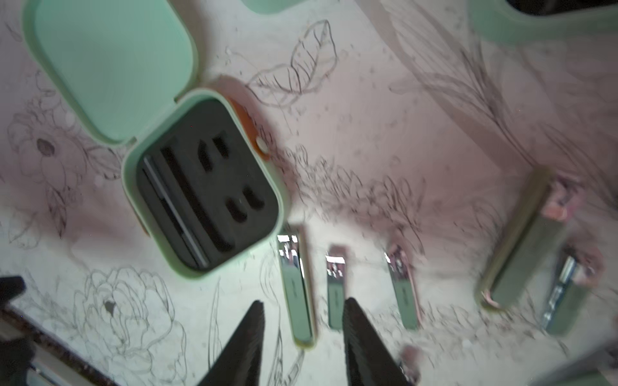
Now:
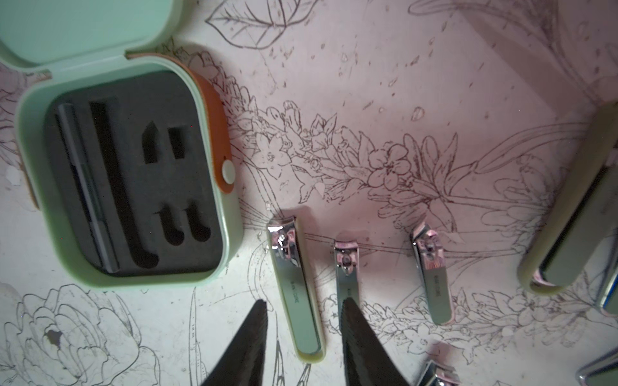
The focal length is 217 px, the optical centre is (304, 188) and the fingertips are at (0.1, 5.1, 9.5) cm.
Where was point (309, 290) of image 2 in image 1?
[306, 290]
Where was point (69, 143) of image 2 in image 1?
[156, 183]
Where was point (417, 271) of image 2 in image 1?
[392, 283]
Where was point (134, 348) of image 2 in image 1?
[168, 322]
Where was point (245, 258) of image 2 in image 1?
[259, 259]
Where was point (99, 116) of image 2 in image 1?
[168, 156]
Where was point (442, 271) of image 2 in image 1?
[411, 285]
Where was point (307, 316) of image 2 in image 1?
[303, 310]
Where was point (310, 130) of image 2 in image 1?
[314, 166]
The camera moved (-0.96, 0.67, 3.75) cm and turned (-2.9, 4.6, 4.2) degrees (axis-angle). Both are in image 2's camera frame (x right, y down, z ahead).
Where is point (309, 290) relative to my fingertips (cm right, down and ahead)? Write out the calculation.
Same point in image 1: (306, 290)
Lens distortion: small, but non-square pixels can throw off triangulation
Depth by eye ≈ 12.1 cm
Right of the camera ≈ 0.3 cm
Down from the camera ≈ 5.3 cm
Offset = (right, down, depth) - fingertips = (0.3, 5.3, 12.1) - (0.1, 5.1, 9.5) = (0.2, 0.2, 2.6) cm
Would closing now pinch that exact spot? no
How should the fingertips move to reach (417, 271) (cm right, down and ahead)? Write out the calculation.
Same point in image 1: (392, 283)
Lens distortion: small
Without the rotation = (392, 283) rotated by (2.9, -4.6, -4.2) degrees = (377, 262)
Disparity in x = 377 - 417 = -40 px
Pixels from centre = 377 - 304 = 73 px
Depth = (focal length * move right - pixels from centre * move ahead) / disparity = (217 * (-0.96) - 73 * 3.75) / (-40) = (-208.32 - 273.75) / (-40) = -482.07 / (-40) = 12.1 cm
Right of the camera ≈ 6.4 cm
Down from the camera ≈ 4.3 cm
Offset = (right, down, depth) - fingertips = (6.4, 4.3, 12.1) - (0.1, 5.1, 9.5) = (6.3, -0.8, 2.6) cm
Would closing now pinch that exact spot? no
